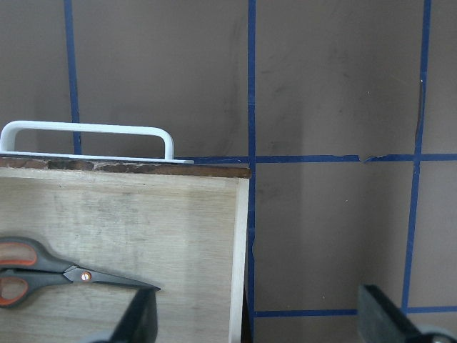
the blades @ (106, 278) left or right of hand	left
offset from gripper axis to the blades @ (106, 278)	left 145 millimetres; down 74 millimetres
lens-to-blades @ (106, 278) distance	355 millimetres
